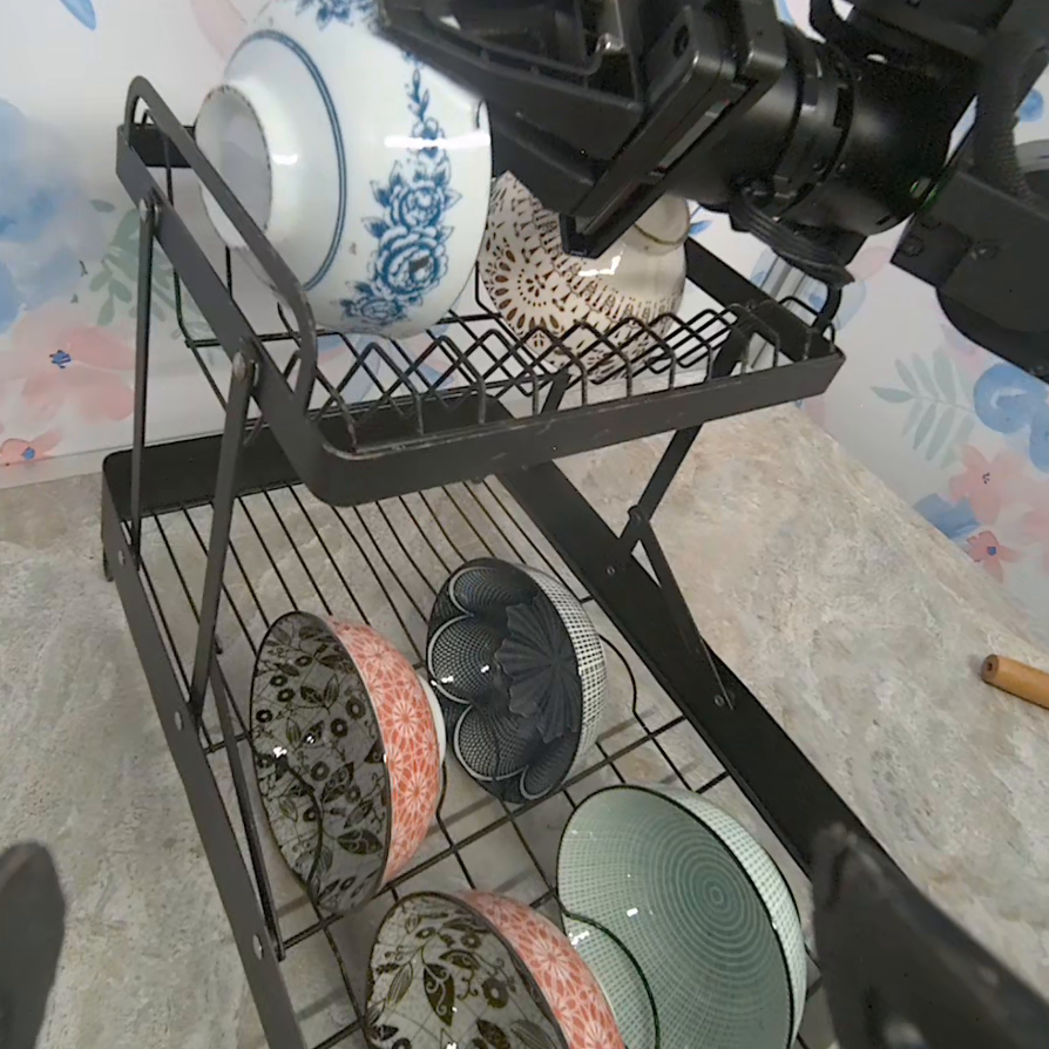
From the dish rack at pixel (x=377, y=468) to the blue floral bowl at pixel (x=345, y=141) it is nine centimetres.
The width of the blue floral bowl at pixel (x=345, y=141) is seven centimetres.
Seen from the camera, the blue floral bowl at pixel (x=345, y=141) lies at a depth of twenty-three centimetres.
